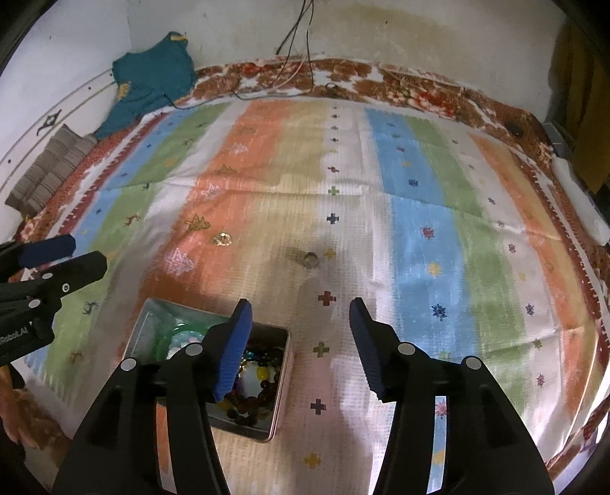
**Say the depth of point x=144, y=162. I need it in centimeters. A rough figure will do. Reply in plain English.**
Point x=144, y=162 is at a depth of 42 centimeters.

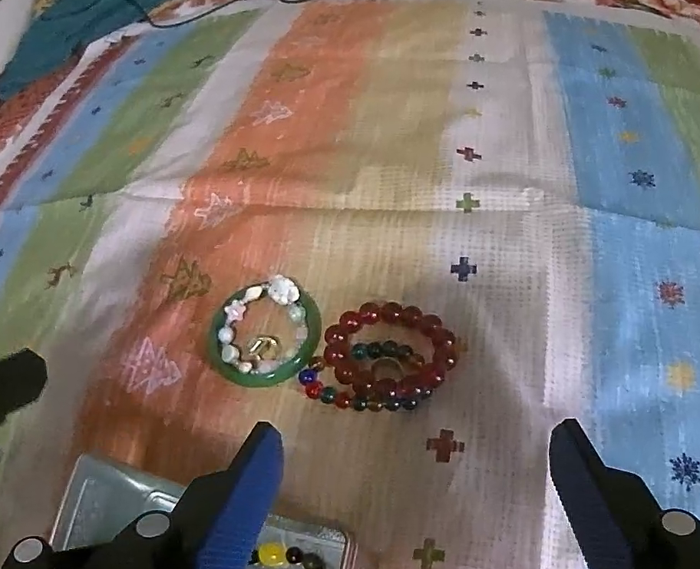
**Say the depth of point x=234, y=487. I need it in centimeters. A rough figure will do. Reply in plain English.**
Point x=234, y=487 is at a depth of 9 centimeters.

